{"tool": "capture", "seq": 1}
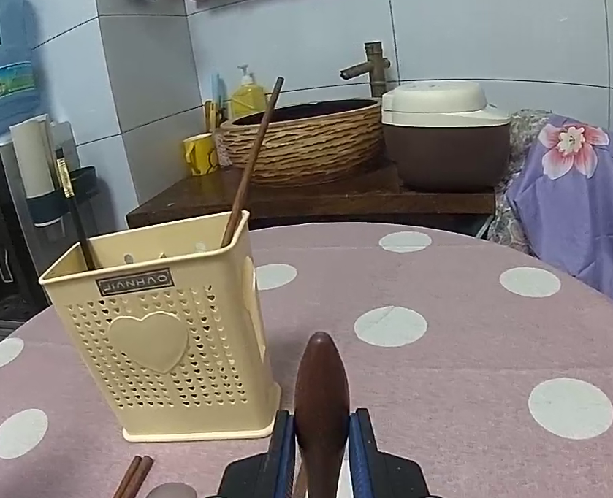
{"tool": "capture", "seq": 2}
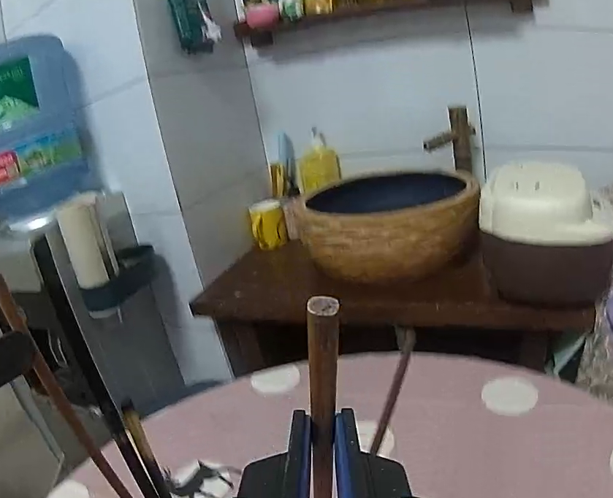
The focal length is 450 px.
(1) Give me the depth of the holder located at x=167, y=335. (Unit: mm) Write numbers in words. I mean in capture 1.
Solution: Two hundred seventy-eight millimetres.
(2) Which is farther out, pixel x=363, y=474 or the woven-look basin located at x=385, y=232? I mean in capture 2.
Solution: The woven-look basin located at x=385, y=232.
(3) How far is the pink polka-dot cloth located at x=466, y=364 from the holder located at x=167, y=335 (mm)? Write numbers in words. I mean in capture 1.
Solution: Two hundred forty-two millimetres.
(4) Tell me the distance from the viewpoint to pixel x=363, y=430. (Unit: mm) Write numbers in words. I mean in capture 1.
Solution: One hundred three millimetres.
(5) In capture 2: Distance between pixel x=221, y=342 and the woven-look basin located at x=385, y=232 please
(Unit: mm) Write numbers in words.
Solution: Five hundred eleven millimetres.
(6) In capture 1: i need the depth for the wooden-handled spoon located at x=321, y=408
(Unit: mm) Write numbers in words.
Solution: One hundred fourteen millimetres.
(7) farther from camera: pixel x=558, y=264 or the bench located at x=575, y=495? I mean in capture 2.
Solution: Pixel x=558, y=264.
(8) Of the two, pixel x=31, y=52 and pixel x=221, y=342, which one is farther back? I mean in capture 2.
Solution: Pixel x=221, y=342.
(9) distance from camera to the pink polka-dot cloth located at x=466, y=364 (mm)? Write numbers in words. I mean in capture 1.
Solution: Three hundred fifty-four millimetres.
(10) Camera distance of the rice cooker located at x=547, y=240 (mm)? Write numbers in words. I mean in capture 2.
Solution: Five hundred seventy-nine millimetres.
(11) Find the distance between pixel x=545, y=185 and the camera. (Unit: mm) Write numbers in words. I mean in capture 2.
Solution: Six hundred twenty-seven millimetres.
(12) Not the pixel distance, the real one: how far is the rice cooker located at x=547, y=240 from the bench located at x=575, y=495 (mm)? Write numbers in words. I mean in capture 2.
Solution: Three hundred sixty-five millimetres.
